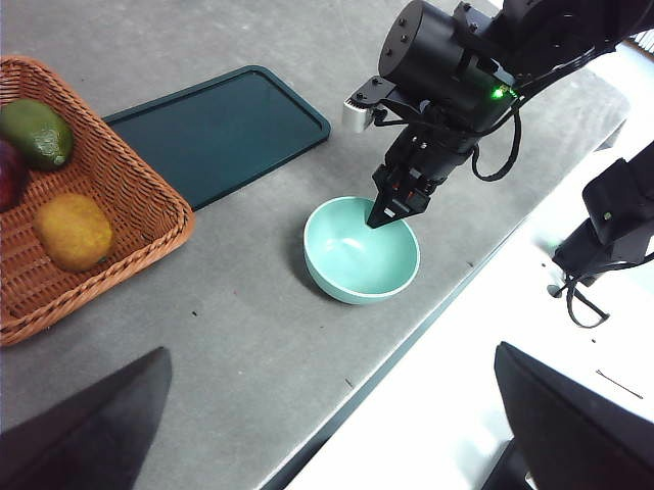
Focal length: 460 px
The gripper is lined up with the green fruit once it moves 27.9 centimetres left and 1.6 centimetres up.
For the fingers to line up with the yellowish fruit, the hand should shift 22.0 centimetres left.
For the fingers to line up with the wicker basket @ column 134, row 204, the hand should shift 19.5 centimetres left.
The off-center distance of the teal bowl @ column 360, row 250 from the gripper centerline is 2.7 centimetres right.
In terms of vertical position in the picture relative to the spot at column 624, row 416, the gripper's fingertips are further up.
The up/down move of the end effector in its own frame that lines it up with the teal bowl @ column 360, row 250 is 11.4 centimetres down.
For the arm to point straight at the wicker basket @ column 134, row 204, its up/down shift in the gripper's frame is 4.9 centimetres down.
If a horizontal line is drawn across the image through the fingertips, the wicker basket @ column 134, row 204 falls above it.
